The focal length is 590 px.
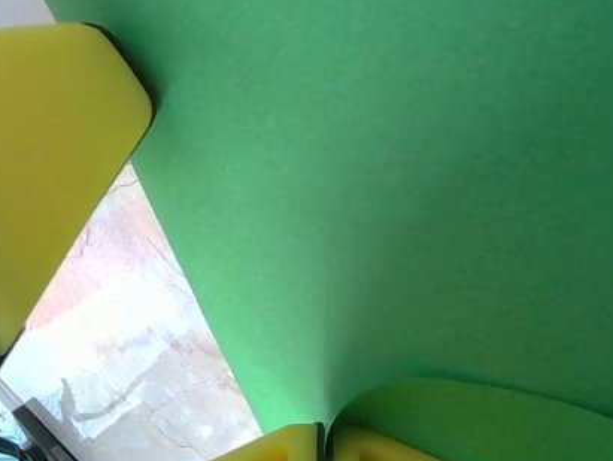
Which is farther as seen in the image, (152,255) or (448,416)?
(152,255)

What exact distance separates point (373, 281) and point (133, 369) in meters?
0.122

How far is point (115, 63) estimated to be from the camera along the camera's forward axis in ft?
0.255

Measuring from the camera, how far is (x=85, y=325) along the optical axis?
18.4 cm

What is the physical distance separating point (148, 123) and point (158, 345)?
7.6cm

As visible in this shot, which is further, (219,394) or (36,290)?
(219,394)

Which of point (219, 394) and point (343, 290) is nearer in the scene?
point (343, 290)

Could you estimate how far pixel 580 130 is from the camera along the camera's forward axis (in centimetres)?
4.4

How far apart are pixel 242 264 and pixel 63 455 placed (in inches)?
14.95

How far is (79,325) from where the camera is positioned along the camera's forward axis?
0.626 ft

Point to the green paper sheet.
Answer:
[475,99]

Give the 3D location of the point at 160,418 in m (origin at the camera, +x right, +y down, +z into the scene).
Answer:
(-0.044, 0.057, 0.176)

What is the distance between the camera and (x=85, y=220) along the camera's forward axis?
7.0cm

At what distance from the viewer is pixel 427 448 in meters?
0.076

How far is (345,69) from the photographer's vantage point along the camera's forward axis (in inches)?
2.22

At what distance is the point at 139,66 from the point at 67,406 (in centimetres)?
26.3

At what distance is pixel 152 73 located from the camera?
8.1 cm

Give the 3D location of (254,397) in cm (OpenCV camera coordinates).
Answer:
(-1.0, 3.3, 11.4)
